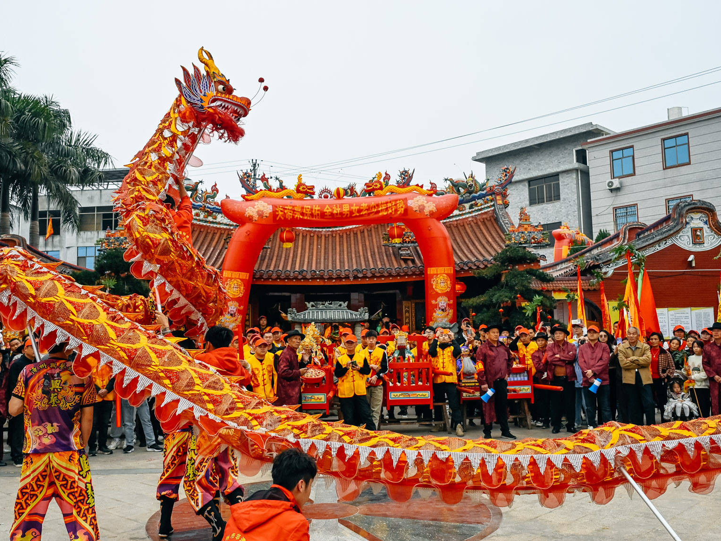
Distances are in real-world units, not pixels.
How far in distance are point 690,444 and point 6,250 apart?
13.3 feet

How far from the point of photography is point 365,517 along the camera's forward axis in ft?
16.5

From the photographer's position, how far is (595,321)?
619 inches

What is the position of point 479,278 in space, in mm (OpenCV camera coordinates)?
(3047, 200, 15922)

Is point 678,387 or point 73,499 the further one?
point 678,387

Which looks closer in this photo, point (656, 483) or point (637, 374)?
point (656, 483)

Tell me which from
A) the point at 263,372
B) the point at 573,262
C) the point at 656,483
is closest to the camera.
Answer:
the point at 656,483

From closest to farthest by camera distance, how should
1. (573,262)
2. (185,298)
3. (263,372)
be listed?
(185,298) → (263,372) → (573,262)

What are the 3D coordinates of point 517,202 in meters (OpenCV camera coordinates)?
(7.59, -3.27, 30.15)

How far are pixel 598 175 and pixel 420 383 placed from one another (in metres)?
20.6

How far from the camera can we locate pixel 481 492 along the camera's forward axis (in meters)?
3.36

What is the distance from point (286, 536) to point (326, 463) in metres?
1.03

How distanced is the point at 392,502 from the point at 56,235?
3371 centimetres

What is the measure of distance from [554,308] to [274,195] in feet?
22.0

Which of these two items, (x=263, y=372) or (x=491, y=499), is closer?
(x=491, y=499)

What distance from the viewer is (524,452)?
332 cm

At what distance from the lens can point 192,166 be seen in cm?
495

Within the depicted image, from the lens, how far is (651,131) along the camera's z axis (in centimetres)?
2504

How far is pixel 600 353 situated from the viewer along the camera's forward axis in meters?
8.84

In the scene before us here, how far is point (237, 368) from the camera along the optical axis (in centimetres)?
428

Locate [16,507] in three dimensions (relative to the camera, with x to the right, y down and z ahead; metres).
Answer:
(-2.04, 1.40, 3.55)

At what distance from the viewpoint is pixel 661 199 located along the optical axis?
24.8 m

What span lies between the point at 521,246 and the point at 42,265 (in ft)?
35.7
